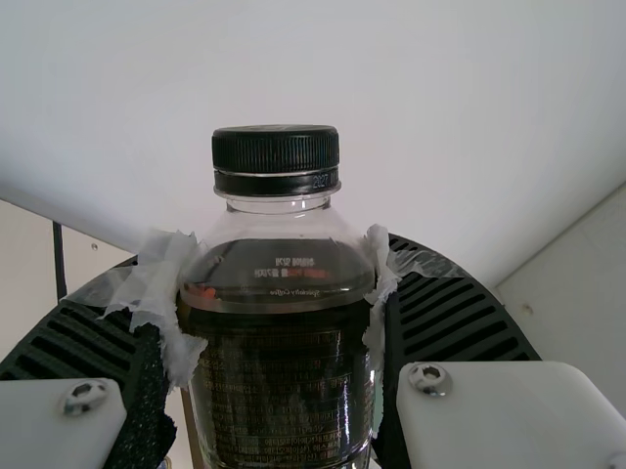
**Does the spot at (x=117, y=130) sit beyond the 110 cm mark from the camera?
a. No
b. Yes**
a

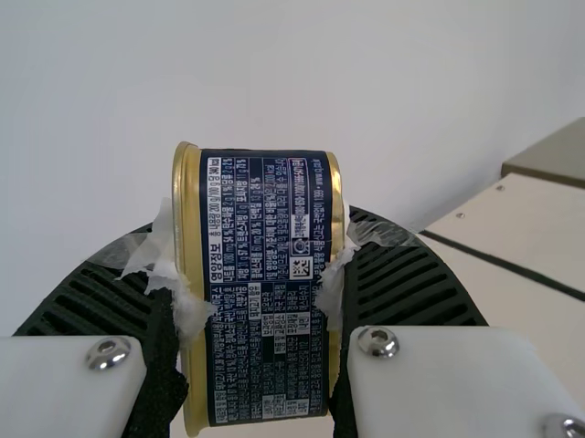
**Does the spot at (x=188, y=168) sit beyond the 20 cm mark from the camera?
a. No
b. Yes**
a

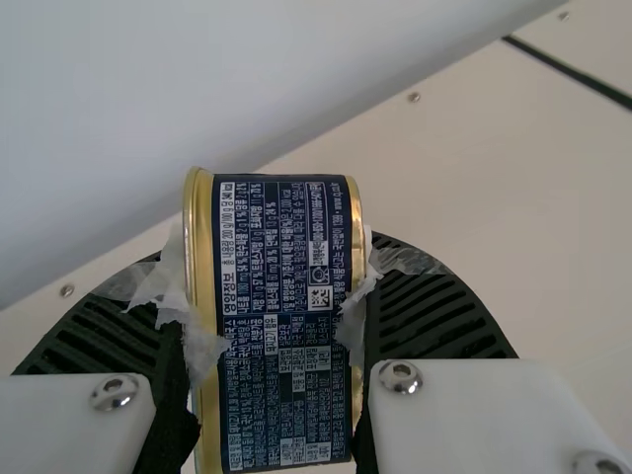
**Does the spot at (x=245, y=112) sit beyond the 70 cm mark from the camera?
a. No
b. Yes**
a

